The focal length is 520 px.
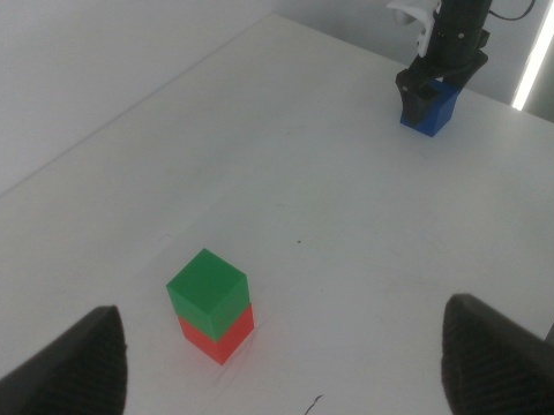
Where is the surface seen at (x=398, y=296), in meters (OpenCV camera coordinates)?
(0.128, 0.095, 0.554)

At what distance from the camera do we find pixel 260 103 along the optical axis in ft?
2.635

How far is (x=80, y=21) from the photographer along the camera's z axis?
2.030ft

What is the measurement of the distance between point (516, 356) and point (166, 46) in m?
0.727

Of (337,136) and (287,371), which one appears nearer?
(287,371)

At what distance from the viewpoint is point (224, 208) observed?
0.670 meters

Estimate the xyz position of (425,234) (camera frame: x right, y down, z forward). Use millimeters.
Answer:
(170, 31, 604)

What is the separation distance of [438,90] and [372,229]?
0.184m

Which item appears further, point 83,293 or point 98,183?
point 98,183

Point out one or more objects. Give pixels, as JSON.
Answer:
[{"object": "bright light strip", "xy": [540, 52]}]

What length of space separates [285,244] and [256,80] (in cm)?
34.0

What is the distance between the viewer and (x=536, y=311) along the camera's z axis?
1.741ft

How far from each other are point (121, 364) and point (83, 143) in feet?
2.185

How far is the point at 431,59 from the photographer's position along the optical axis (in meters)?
0.606

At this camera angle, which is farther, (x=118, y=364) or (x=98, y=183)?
(x=98, y=183)

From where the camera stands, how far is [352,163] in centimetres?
69.7

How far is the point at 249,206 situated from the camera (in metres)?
0.666

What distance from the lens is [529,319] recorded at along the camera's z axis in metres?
0.525
